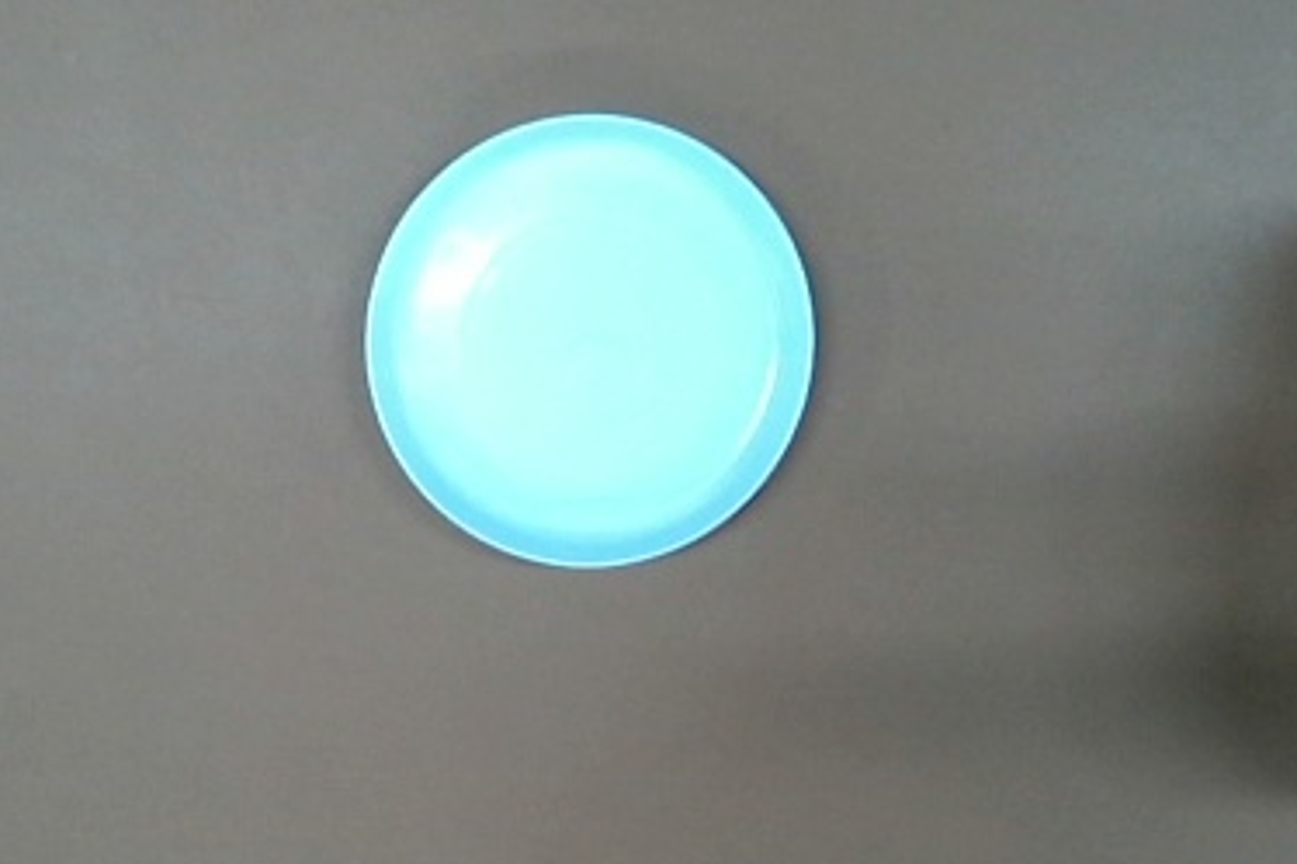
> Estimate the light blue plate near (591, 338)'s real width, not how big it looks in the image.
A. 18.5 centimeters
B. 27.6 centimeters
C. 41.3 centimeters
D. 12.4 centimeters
A. 18.5 centimeters
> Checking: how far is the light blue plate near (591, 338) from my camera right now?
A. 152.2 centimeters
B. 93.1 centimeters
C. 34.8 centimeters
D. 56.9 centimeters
D. 56.9 centimeters
